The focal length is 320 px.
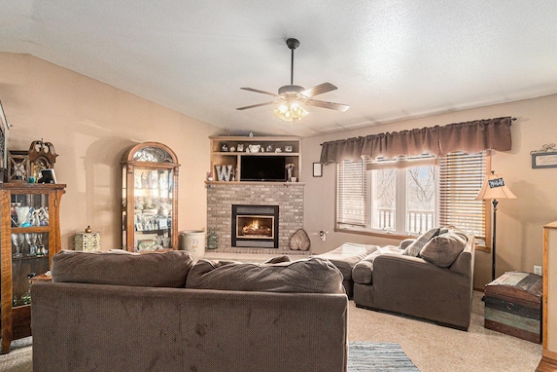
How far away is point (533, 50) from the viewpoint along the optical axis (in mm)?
2773

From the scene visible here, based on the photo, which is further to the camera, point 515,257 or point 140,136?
point 140,136

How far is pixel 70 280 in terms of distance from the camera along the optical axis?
5.70ft

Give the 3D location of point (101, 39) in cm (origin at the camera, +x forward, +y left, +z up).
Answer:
(364, 197, 163)

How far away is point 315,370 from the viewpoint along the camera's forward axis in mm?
1558

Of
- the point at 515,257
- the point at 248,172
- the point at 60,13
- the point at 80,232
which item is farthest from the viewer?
the point at 248,172

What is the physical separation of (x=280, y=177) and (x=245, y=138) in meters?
1.03

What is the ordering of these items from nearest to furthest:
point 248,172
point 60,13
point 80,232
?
point 60,13 → point 80,232 → point 248,172

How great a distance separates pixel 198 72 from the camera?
411 centimetres

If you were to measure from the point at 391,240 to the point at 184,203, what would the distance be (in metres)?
3.69

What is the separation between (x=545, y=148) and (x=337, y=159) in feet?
9.58

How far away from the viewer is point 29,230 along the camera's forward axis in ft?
10.2

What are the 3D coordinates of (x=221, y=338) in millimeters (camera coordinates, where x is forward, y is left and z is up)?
(1594, 283, -755)

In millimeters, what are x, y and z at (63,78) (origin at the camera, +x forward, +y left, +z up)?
(4654, 3049, 1524)

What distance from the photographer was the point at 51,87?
4.54 m

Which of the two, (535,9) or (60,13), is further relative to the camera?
(60,13)

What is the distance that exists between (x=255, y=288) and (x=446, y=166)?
3894 mm

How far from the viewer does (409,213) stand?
4.96m

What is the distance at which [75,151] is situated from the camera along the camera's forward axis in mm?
4746

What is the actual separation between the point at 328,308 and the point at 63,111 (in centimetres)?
481

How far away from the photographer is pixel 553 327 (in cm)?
242

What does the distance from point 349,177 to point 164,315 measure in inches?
182

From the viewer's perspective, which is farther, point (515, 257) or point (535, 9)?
point (515, 257)
